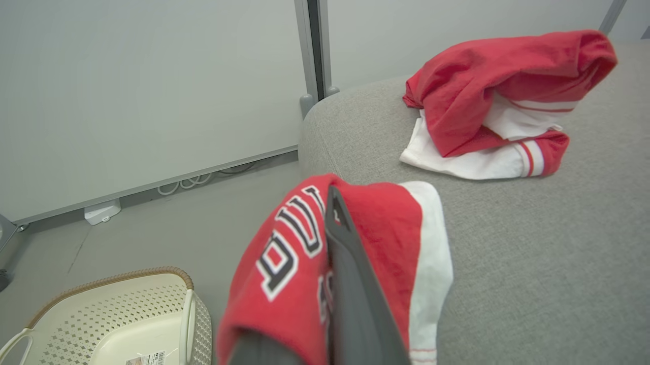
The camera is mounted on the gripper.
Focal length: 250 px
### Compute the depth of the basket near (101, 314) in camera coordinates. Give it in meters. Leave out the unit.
0.464

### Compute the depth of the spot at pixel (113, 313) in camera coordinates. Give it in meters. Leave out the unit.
0.470

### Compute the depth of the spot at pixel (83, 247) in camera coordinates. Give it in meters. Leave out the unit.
0.683

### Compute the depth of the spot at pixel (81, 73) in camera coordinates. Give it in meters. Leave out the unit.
0.515

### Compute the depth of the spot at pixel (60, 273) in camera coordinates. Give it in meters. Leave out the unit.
0.625

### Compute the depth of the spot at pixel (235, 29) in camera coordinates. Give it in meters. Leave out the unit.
0.554

